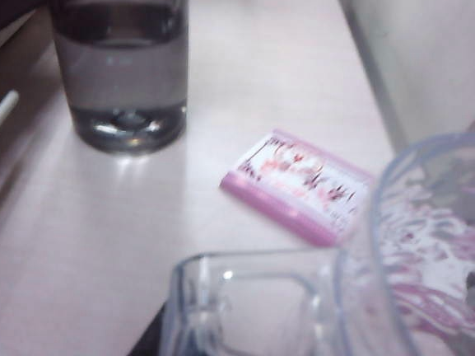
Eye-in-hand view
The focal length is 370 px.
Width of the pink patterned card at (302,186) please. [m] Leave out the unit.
0.067
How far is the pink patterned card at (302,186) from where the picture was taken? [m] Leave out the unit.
0.204
